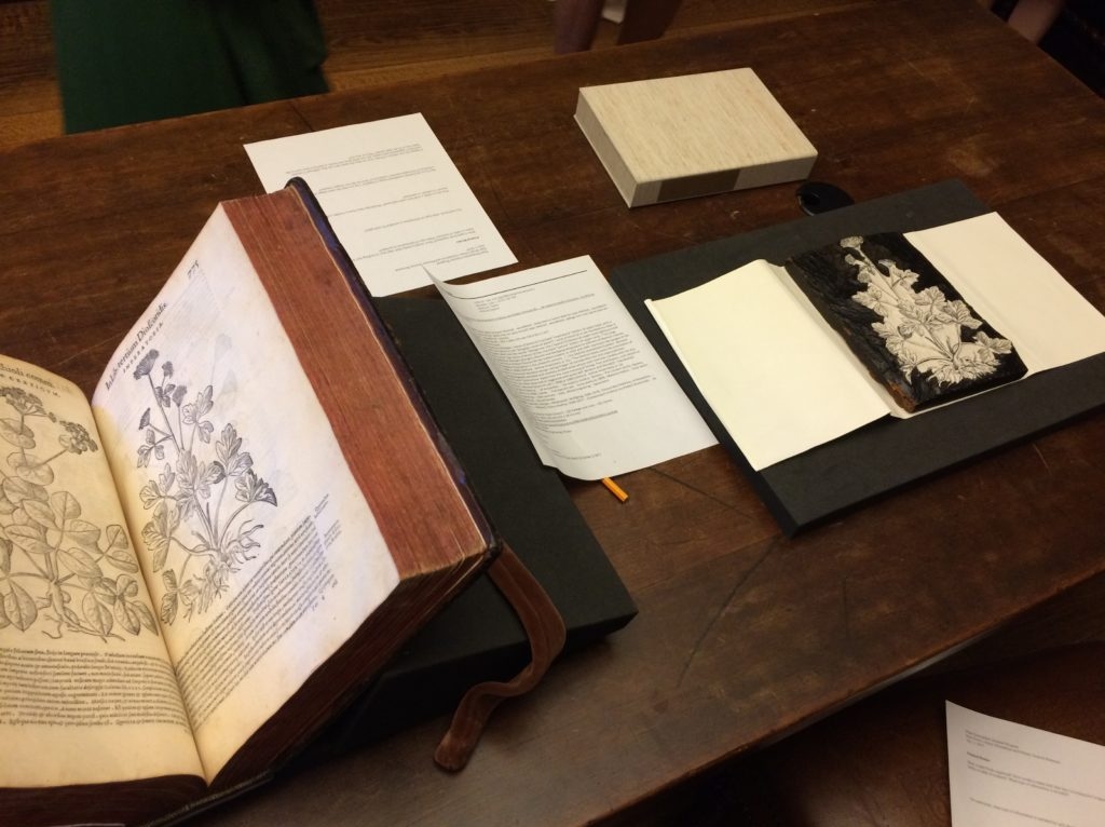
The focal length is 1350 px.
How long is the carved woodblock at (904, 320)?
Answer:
20.2 centimetres
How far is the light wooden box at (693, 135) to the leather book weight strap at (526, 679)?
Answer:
62.7 centimetres
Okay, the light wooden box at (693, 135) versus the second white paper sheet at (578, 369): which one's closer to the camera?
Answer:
the second white paper sheet
